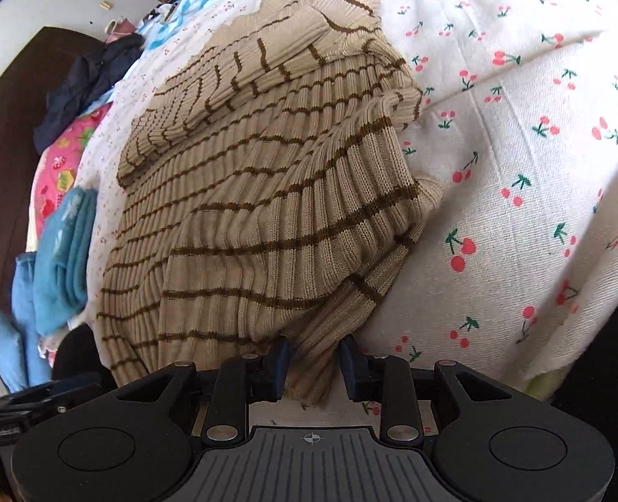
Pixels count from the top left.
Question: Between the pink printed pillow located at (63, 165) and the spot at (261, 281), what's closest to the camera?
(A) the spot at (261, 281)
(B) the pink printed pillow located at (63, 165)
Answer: (A)

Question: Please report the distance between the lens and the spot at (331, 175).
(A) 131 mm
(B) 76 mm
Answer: (A)

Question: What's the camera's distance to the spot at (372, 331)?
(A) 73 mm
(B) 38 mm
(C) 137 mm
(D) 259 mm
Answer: (C)

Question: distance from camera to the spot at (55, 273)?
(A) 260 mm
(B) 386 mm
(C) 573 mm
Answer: (B)

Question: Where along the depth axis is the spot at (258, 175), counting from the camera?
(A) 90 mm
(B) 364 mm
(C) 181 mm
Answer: (C)

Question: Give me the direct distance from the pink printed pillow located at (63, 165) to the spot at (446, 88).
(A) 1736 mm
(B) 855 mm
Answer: (B)

